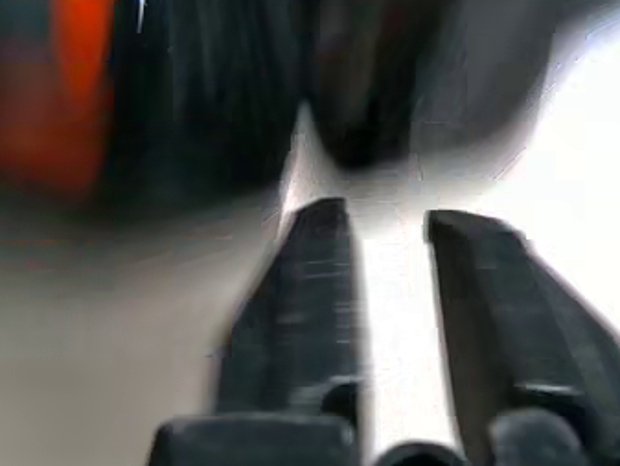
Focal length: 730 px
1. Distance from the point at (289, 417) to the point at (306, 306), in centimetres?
1.6 centimetres
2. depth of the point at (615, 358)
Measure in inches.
2.8 inches
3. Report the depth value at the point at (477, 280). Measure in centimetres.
7.9 centimetres
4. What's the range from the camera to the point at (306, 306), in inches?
3.1 inches
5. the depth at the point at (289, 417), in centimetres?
6.3 centimetres
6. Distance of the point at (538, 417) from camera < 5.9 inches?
yep
